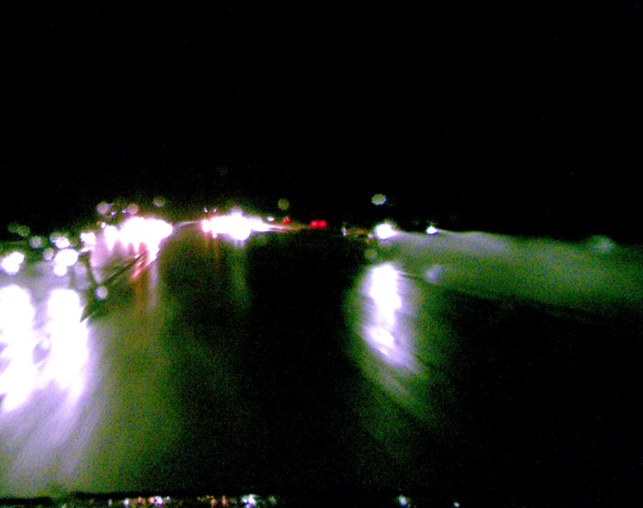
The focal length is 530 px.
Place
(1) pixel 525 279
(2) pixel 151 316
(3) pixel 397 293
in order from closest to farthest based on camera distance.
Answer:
(2) pixel 151 316
(3) pixel 397 293
(1) pixel 525 279

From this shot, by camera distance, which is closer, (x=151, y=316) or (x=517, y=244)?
(x=151, y=316)

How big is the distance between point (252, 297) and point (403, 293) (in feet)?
10.5

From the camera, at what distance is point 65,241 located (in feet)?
45.9

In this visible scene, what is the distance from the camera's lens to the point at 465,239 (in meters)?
23.5

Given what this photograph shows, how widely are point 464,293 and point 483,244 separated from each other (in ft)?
35.8

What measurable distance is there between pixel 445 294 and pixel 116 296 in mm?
6983

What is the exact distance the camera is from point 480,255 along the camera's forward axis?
20.4 m

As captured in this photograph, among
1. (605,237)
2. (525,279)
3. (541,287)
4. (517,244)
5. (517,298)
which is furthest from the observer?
(517,244)

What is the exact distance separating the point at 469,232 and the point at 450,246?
1330 millimetres

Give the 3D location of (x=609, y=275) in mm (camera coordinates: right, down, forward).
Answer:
(6525, 461, 14650)

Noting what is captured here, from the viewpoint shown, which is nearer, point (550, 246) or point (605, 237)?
point (605, 237)

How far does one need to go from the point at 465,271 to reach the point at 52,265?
442 inches

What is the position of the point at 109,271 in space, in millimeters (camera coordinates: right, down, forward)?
(-7237, 650, 17226)

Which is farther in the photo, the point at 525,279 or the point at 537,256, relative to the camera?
the point at 537,256

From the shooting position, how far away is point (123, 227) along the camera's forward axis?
67188 mm

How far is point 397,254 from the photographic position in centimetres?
2179

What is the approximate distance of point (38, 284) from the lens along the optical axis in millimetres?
13595

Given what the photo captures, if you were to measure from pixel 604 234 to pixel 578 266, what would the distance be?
3.65 meters

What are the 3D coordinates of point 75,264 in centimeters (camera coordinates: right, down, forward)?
(-718, 35, 1452)

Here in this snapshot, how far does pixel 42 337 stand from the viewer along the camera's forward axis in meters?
7.31

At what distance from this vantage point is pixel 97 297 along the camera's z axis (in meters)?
11.2

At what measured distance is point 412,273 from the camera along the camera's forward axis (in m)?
15.2
